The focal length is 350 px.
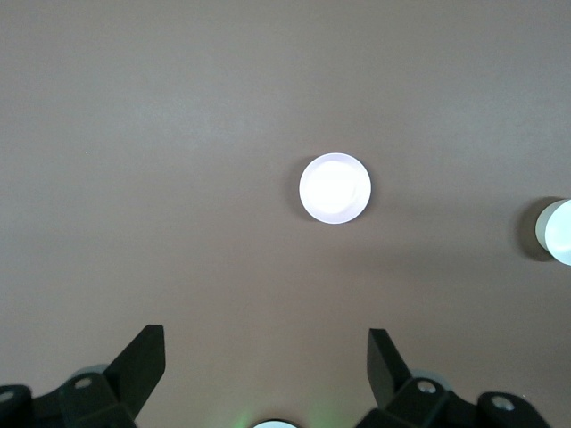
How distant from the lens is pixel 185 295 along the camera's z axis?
0.68 m

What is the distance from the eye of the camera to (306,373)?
69.1 centimetres

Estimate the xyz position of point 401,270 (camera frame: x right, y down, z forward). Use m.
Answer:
(0.210, 0.098, 0.643)

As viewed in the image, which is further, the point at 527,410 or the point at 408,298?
the point at 408,298

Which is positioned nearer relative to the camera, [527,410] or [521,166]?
[527,410]

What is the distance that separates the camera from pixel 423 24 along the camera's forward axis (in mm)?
570

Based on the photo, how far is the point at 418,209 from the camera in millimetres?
623

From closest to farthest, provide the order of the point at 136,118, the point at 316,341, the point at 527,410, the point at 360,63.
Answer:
the point at 527,410 < the point at 360,63 < the point at 136,118 < the point at 316,341

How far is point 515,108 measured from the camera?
22.99 inches

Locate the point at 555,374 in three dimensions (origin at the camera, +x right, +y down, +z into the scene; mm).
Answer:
(507, 299, 652)

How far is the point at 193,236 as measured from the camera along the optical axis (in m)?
0.66

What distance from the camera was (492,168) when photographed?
603mm

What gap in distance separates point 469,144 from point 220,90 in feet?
1.46

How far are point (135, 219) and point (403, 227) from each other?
1.655 ft

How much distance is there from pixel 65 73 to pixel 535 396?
1069 millimetres

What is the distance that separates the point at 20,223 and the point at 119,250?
0.671ft

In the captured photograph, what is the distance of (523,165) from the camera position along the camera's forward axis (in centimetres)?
59.8
